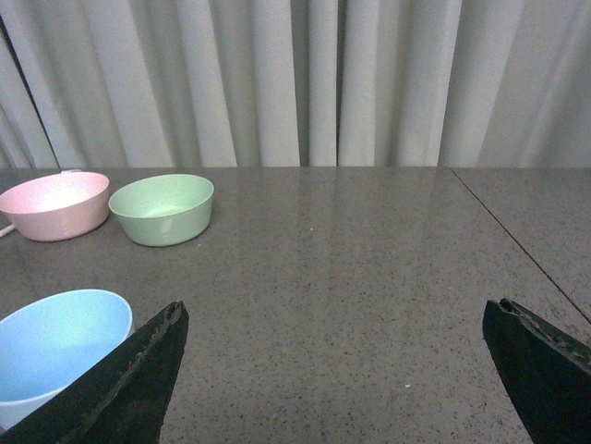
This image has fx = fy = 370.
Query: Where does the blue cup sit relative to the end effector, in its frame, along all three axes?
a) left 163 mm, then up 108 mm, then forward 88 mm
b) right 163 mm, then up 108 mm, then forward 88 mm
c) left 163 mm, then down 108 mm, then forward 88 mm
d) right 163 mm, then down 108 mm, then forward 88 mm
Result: c) left 163 mm, then down 108 mm, then forward 88 mm
